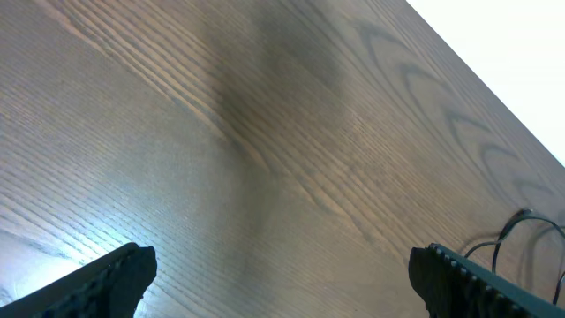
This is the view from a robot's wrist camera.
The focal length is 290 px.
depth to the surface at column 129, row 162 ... 0.305 metres
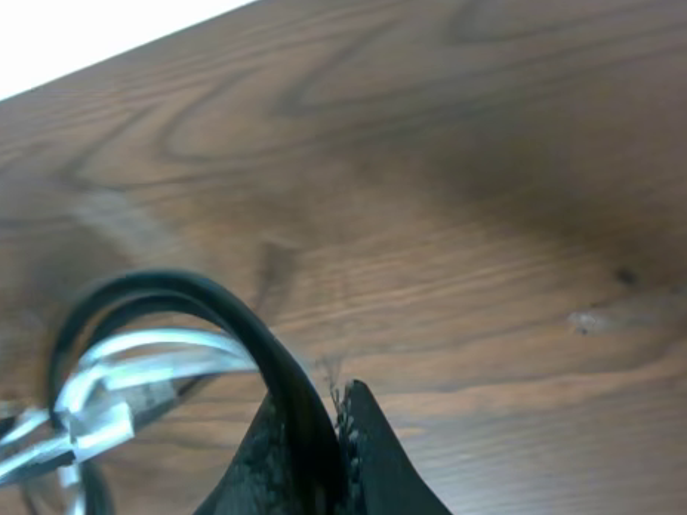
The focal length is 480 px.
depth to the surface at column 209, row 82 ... 0.385 metres
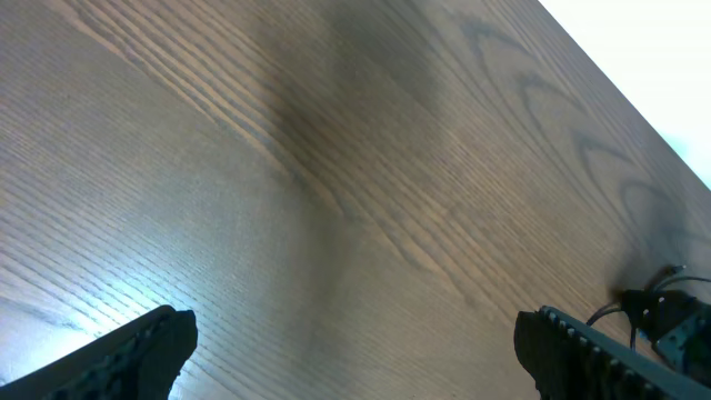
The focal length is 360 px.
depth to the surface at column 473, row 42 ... 0.399 metres
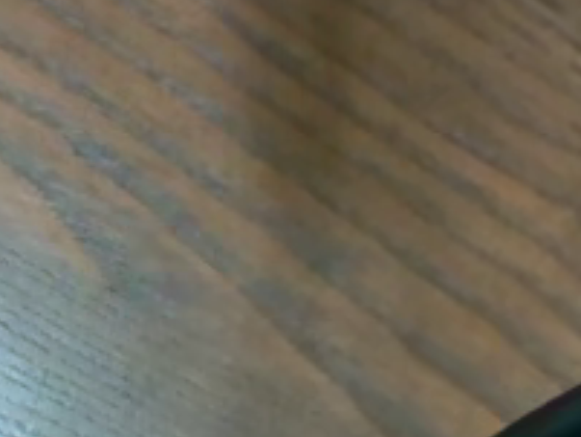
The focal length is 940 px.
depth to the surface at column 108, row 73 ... 0.212 metres
